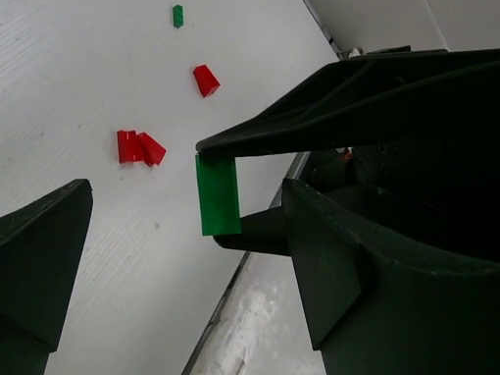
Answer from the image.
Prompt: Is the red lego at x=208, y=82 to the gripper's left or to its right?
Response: right

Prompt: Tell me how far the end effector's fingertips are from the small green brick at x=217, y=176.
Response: 1.4 centimeters

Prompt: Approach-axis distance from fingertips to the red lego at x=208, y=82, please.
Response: 25.2 centimeters

